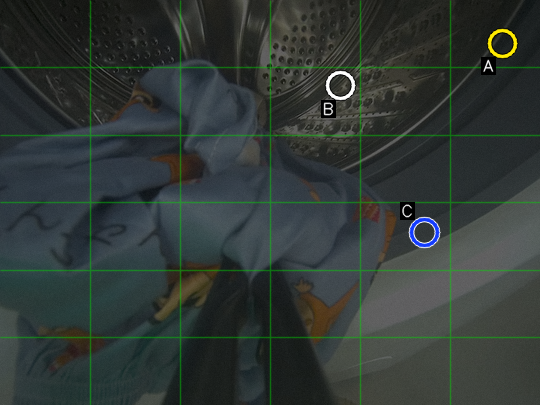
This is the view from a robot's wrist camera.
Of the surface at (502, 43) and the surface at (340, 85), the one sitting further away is the surface at (340, 85).
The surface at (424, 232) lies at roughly 16.5 centimetres from the camera.
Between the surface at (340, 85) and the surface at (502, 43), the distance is 27.7 centimetres.
